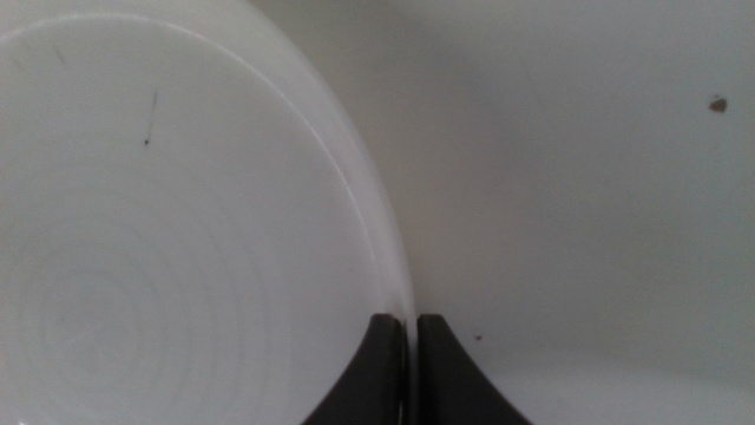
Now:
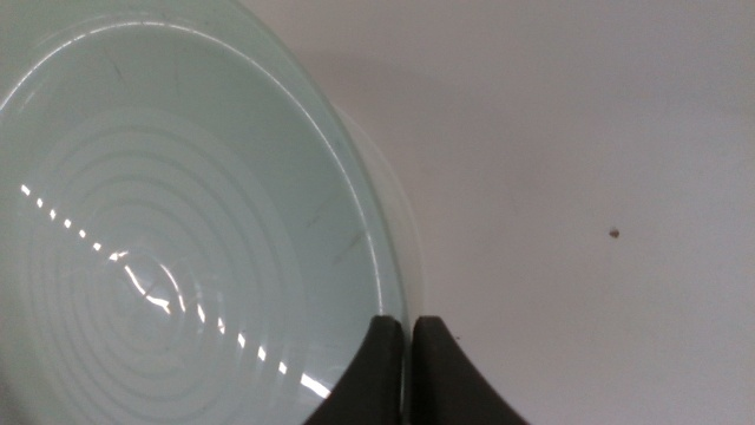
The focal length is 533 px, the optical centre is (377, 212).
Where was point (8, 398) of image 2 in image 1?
out of view
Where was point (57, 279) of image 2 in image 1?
out of view
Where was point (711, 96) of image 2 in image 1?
out of view
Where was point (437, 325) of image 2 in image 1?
on the gripper
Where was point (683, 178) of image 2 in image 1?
out of view
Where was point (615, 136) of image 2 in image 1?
out of view
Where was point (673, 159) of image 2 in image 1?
out of view
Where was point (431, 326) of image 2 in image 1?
on the gripper
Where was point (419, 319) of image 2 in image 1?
on the gripper
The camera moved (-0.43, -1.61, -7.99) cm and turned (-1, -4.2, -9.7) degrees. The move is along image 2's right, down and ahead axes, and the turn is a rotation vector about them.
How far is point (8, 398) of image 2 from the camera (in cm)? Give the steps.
Same point in image 1: out of view, so can't triangulate
Depth ≈ 17.2 cm
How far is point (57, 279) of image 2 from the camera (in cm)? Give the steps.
Same point in image 1: out of view, so can't triangulate
Depth ≈ 16.1 cm
